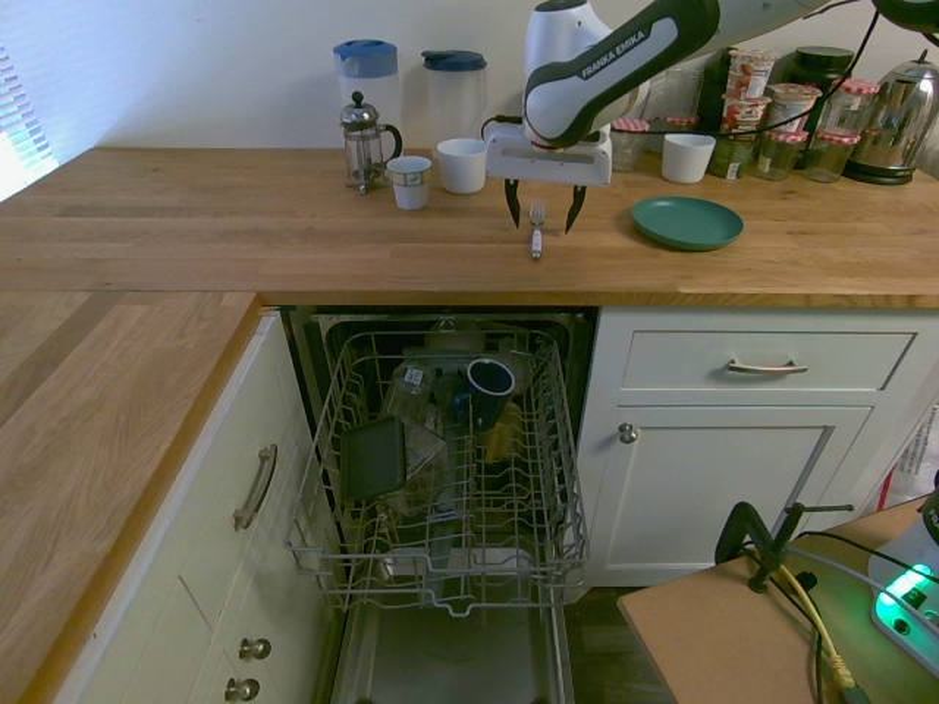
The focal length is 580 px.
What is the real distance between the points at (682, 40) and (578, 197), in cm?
37.1
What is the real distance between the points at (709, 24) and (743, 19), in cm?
3.2
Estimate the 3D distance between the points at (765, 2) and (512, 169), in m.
0.434
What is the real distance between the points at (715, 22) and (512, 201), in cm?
45.0
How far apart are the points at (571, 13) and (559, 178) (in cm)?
23.8
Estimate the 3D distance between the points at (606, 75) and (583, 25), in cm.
14.4
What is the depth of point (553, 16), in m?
0.731
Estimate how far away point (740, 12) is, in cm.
54.8
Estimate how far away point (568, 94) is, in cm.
67.1
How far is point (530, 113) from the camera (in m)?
0.716
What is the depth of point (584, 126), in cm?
69.1
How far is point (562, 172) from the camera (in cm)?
90.2
